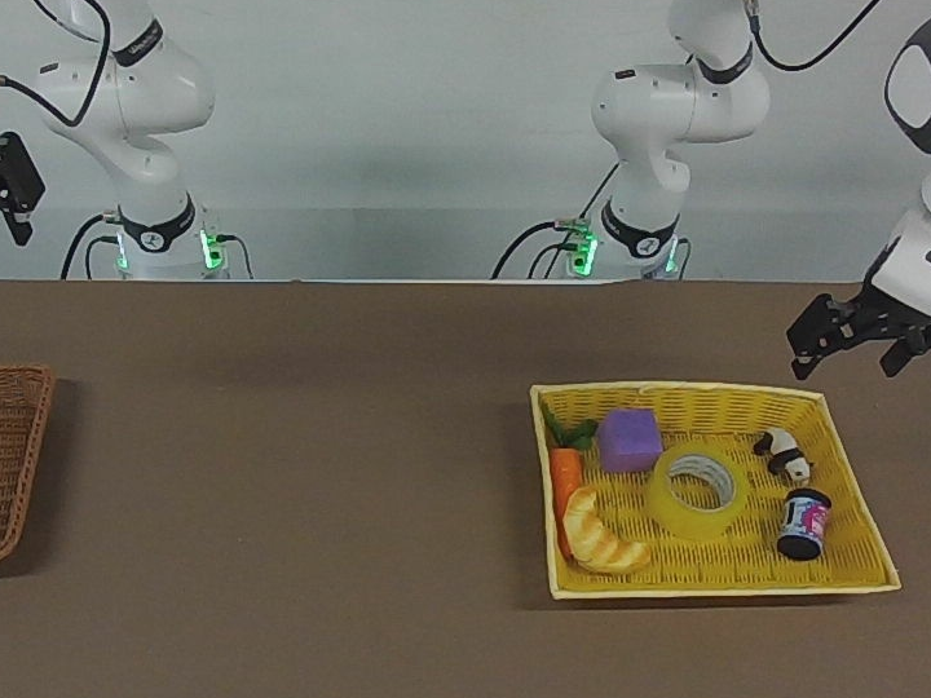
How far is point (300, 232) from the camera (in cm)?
196.5
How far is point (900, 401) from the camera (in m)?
1.119
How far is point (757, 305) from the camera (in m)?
1.218
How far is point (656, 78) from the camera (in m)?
1.108
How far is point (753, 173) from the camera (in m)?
1.847
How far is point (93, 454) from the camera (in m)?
1.050
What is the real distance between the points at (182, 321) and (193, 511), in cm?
33.9
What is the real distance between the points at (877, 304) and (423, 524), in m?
0.537
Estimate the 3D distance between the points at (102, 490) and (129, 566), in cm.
12.0
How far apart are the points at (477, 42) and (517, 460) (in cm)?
97.3
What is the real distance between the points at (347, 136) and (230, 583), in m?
1.166
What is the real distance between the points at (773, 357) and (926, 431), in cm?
21.7
